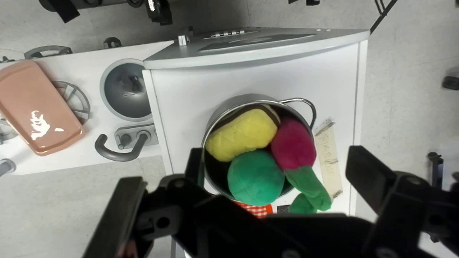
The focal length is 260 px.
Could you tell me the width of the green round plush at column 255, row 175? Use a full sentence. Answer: For the green round plush at column 255, row 175, the width is 5.5 cm.
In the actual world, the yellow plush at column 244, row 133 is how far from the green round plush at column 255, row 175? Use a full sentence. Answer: The real-world distance between the yellow plush at column 244, row 133 and the green round plush at column 255, row 175 is approximately 4.3 cm.
